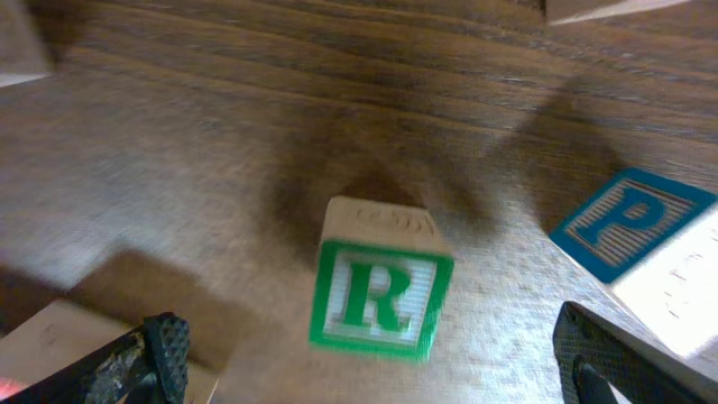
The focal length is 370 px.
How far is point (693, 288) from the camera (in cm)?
8.3
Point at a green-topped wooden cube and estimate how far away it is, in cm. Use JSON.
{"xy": [385, 254], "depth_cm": 7.9}
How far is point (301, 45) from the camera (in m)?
0.10
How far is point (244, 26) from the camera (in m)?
0.09
